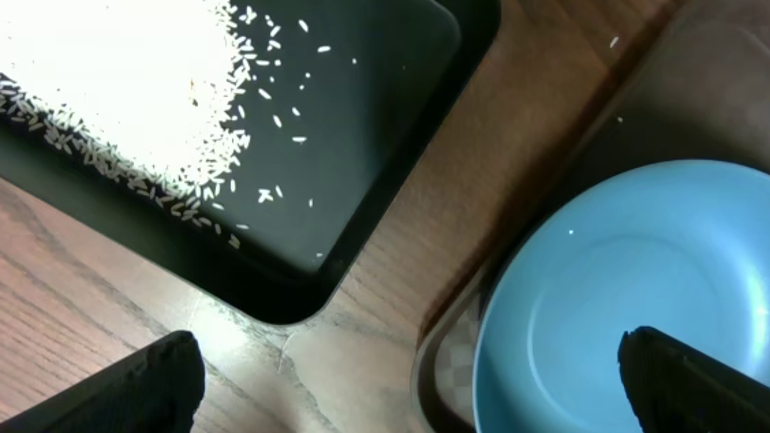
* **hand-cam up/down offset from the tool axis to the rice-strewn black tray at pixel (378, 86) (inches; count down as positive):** -0.9
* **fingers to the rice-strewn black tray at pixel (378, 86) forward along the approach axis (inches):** 6.3
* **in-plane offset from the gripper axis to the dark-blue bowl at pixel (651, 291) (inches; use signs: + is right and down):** (5.5, 3.5)
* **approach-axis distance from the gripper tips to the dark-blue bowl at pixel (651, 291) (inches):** 5.2
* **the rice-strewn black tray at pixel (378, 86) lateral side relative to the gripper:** left
